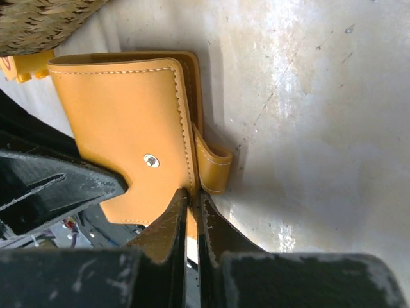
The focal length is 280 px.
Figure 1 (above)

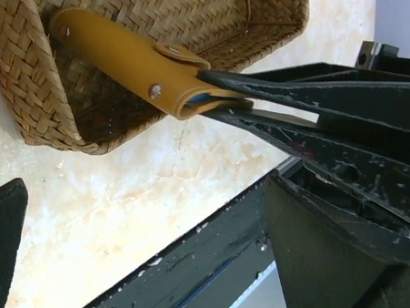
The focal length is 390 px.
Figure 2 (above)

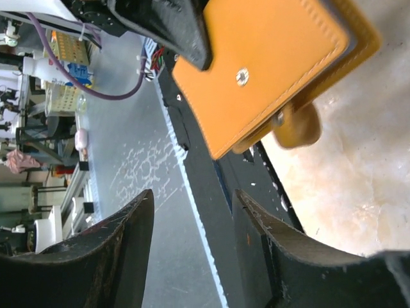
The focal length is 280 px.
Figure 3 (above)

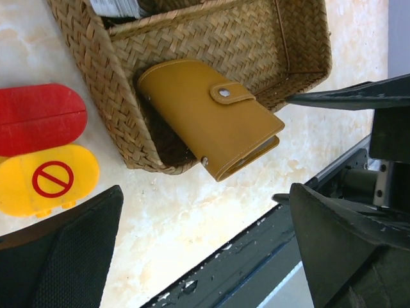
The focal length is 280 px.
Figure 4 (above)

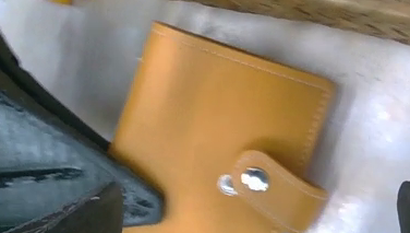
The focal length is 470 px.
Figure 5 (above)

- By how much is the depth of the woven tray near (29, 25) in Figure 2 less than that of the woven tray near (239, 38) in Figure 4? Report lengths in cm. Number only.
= 14.8
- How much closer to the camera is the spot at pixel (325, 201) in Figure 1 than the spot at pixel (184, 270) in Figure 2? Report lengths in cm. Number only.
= 27.5
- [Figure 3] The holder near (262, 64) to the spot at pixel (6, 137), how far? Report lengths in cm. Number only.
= 315.6
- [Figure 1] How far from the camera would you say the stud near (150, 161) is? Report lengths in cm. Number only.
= 14.3
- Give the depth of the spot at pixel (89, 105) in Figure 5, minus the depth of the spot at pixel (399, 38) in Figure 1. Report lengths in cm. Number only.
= 17.7
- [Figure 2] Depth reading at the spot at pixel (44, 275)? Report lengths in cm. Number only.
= 25.3
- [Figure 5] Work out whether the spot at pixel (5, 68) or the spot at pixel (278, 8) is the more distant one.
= spot at pixel (5, 68)
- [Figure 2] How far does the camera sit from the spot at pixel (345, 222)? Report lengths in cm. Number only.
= 10.5
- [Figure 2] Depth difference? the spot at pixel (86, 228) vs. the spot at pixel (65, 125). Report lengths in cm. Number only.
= 9.5
